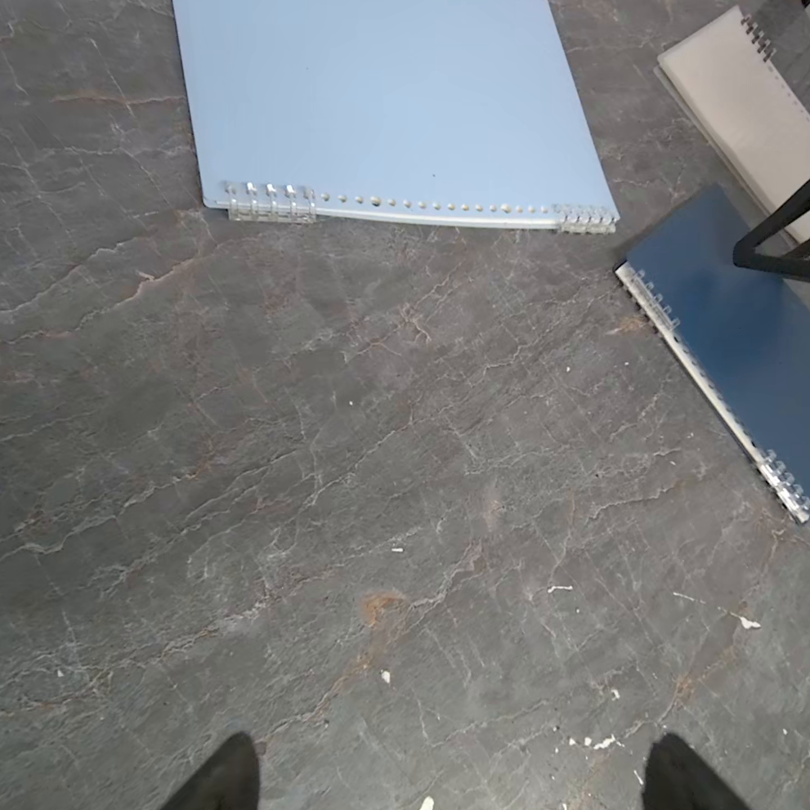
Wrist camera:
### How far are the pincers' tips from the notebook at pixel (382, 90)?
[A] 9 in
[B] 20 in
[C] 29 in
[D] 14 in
[D] 14 in

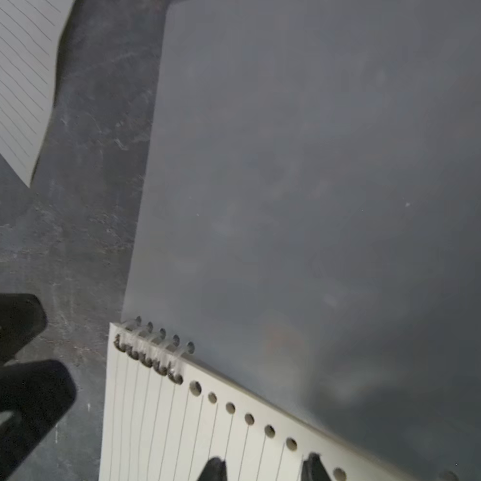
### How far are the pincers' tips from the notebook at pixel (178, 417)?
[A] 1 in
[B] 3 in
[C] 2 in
[B] 3 in

